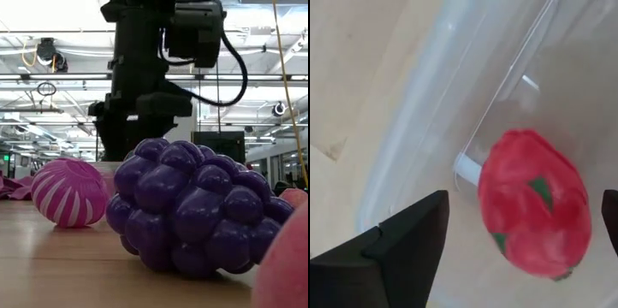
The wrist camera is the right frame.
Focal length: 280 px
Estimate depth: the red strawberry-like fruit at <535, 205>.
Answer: 0.101 meters
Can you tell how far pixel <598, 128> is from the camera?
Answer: 0.129 meters
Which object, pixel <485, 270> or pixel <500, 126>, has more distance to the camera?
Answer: pixel <485, 270>
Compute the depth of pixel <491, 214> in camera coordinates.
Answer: 0.110 meters
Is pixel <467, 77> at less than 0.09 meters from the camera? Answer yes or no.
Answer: no
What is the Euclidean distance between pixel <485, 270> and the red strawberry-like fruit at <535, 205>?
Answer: 0.093 meters
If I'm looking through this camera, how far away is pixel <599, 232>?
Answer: 0.144 meters
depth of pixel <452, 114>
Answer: 0.152 meters
